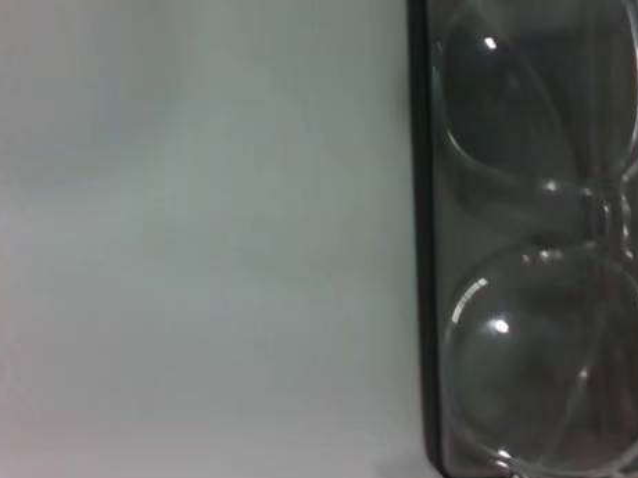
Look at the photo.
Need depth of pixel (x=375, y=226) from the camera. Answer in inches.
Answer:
The camera sees pixel (x=375, y=226) at a depth of 9 inches.
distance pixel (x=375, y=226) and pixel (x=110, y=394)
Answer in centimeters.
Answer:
The real-world distance between pixel (x=375, y=226) and pixel (x=110, y=394) is approximately 9 centimeters.
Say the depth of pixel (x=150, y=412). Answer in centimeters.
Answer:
Pixel (x=150, y=412) has a depth from the camera of 23 centimeters.
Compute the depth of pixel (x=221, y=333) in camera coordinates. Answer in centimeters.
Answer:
The depth of pixel (x=221, y=333) is 23 centimeters.
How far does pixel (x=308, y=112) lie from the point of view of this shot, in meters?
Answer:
The camera sees pixel (x=308, y=112) at a depth of 0.23 meters.
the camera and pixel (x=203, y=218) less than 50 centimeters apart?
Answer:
yes
